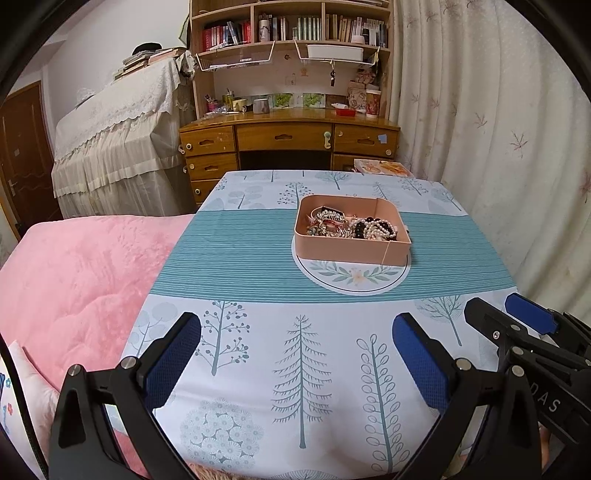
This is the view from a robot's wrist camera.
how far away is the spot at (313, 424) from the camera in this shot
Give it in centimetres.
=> 17.9 cm.
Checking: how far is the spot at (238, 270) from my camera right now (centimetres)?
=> 34.0 cm.
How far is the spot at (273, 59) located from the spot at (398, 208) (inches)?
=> 55.9 in.
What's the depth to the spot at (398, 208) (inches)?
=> 18.4 in.
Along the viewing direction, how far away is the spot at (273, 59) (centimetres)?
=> 113.0 cm.
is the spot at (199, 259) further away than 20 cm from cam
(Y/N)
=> Y.
